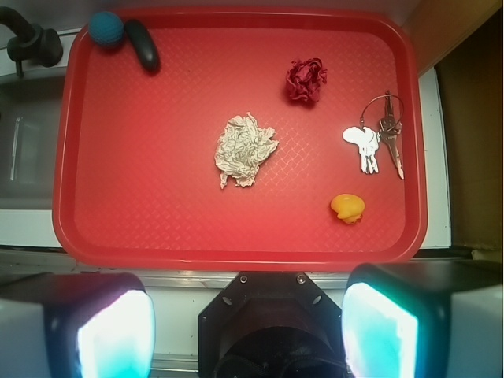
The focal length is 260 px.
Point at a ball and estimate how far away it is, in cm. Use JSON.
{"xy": [106, 28], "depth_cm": 28.6}
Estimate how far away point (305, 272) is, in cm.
28.2
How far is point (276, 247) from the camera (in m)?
0.29
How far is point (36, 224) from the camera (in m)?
0.31
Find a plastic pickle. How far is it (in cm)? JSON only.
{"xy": [142, 45], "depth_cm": 29.3}
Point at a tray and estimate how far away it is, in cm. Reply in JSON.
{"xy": [236, 256], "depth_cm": 28.3}
